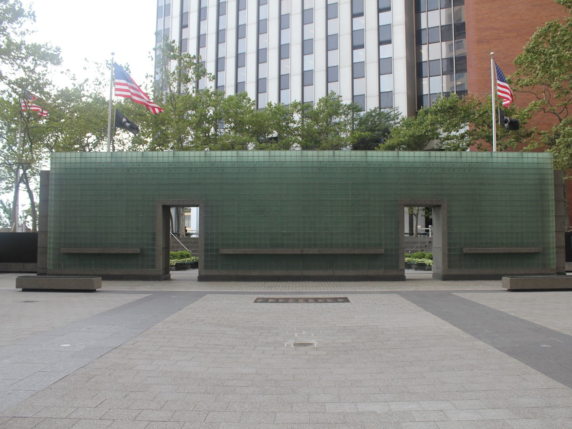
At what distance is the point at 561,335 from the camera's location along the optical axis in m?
8.44

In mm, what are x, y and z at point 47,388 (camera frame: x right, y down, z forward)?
(-3012, 2202, 5683)

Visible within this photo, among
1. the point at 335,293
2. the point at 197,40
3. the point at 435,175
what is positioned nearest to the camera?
the point at 335,293

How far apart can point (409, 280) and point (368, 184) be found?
14.8 ft

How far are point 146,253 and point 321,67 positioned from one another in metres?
40.0

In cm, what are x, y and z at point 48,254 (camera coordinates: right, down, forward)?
(-996, 170, 1885)

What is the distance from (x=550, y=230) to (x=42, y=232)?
21.5 m

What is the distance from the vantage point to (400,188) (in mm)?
18446

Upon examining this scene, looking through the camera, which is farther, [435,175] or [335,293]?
[435,175]

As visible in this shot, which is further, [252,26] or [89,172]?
[252,26]

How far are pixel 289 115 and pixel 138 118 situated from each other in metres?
12.0

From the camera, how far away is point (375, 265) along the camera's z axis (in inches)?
717

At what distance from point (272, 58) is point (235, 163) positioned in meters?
40.0

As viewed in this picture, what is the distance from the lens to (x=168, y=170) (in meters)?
18.8

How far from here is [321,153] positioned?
1868 cm

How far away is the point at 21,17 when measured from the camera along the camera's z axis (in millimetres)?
26361

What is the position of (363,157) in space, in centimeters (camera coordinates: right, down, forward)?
(328, -241, 1861)

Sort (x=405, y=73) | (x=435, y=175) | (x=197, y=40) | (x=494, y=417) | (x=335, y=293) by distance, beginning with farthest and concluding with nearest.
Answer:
(x=197, y=40), (x=405, y=73), (x=435, y=175), (x=335, y=293), (x=494, y=417)

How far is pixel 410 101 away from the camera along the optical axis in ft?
165

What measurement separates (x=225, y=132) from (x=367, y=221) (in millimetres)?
19622

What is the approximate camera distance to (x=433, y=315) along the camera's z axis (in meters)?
10.7

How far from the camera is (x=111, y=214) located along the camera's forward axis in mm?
18796

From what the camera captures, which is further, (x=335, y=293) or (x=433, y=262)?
(x=433, y=262)
